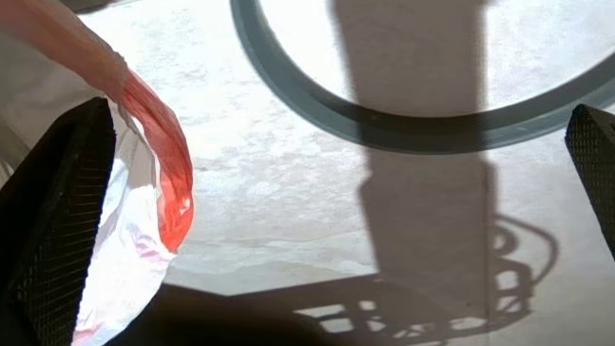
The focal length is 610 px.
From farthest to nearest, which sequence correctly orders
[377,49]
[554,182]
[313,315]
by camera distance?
[313,315] → [554,182] → [377,49]

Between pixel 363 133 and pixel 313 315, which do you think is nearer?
pixel 363 133

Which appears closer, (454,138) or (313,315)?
(454,138)

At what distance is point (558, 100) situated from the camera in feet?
1.307

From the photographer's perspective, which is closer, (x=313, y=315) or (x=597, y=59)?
(x=597, y=59)

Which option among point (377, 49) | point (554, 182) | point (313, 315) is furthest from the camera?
point (313, 315)

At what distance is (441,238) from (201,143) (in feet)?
0.740

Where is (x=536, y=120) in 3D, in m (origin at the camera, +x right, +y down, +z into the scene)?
(0.146, -0.034, 0.393)

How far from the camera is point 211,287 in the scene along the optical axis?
22.78 inches

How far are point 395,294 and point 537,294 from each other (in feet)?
0.462

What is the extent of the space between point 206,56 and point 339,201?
0.564 feet

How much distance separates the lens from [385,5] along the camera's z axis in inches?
13.13

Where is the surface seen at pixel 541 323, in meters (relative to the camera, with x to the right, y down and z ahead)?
(0.246, 0.159, 0.654)

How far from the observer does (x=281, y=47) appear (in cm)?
35.4

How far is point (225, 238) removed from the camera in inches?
20.31

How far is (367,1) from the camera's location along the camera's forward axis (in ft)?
1.085

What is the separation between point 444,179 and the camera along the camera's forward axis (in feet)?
1.512

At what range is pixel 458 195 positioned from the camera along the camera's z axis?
476mm

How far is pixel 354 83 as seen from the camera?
1.245 ft

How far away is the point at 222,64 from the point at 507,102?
7.28 inches

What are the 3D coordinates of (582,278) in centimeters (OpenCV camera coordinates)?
(25.8, 9.9, 58.3)

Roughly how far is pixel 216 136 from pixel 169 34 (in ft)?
0.295

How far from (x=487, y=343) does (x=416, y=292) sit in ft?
0.504
